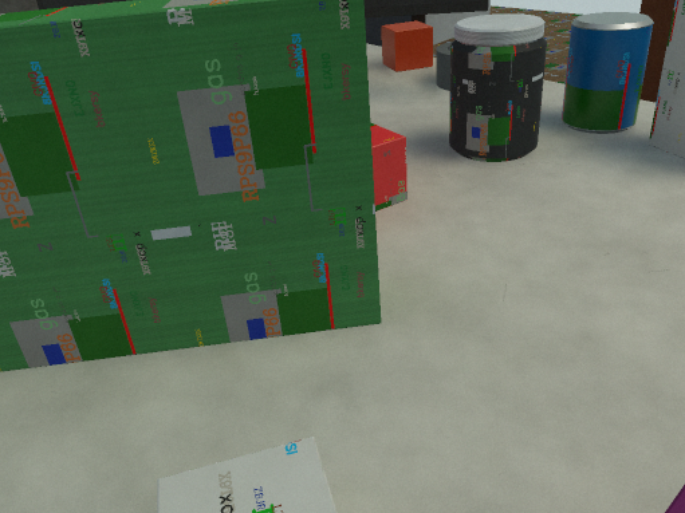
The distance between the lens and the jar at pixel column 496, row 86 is 51 centimetres.
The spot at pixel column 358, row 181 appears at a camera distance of 31 centimetres.
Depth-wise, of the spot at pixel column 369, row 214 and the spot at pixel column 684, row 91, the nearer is the spot at pixel column 369, row 214.
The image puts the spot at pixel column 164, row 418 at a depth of 31 centimetres.
